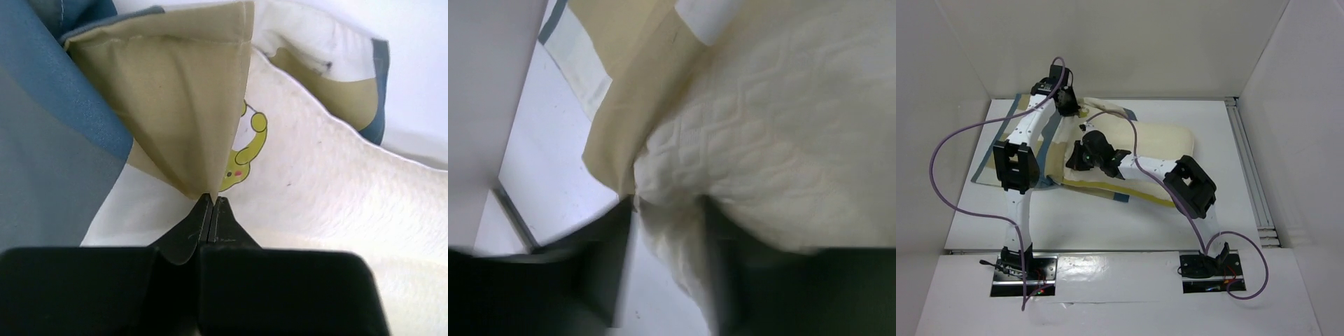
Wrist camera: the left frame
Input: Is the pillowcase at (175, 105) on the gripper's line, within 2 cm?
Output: no
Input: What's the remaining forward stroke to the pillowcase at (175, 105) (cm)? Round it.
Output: roughly 8 cm
